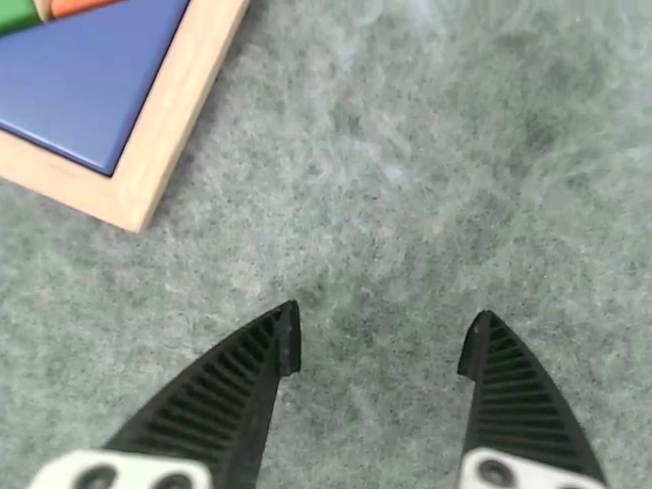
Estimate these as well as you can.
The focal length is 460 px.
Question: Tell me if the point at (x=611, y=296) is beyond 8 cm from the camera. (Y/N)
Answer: Y

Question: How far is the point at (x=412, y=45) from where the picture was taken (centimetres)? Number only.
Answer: 12.3

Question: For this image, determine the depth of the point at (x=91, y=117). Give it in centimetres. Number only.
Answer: 10.6

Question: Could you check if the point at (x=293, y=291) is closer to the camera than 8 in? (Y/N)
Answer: Y

